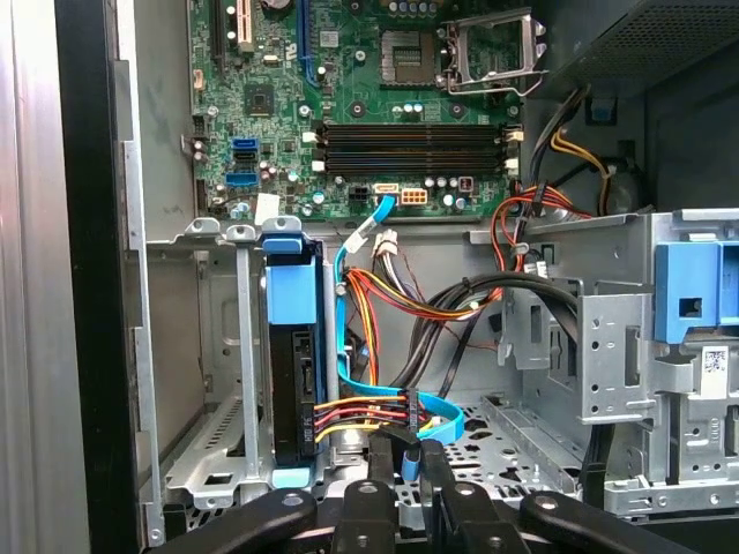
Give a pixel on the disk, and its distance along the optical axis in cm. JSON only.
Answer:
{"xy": [289, 358], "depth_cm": 21.2}

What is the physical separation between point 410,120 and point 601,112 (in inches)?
6.28

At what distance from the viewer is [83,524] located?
1.194 ft

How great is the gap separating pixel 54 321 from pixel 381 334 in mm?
257

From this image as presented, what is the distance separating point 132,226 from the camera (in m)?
0.19

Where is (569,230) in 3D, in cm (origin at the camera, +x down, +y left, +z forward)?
(-3.3, -12.7, 28.7)

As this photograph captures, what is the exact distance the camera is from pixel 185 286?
0.32m

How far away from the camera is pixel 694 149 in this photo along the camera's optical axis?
0.33 meters

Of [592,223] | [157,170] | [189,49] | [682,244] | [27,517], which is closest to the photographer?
[682,244]

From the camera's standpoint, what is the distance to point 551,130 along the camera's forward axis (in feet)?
1.12

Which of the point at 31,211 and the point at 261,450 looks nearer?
the point at 261,450

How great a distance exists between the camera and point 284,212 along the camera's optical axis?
344 millimetres

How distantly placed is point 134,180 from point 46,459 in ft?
0.97

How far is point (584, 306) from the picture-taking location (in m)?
0.21

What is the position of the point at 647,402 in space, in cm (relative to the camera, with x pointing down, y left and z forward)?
(5.7, -13.4, 21.7)

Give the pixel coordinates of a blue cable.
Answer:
[433,410]

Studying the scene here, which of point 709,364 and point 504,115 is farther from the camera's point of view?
point 504,115

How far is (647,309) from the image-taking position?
215mm

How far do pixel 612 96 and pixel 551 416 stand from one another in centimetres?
25.6
